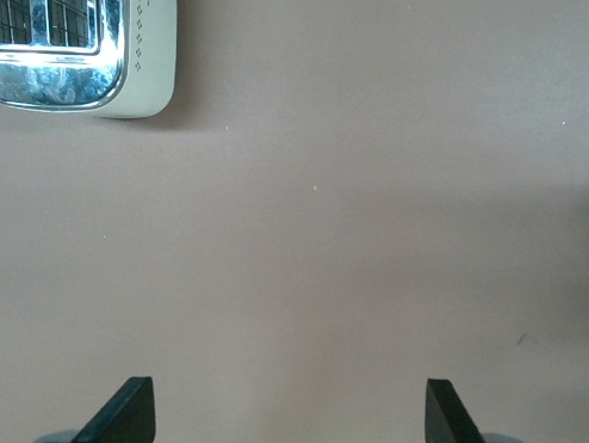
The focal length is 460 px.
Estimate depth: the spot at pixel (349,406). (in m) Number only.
0.678
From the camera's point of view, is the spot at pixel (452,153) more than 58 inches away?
no
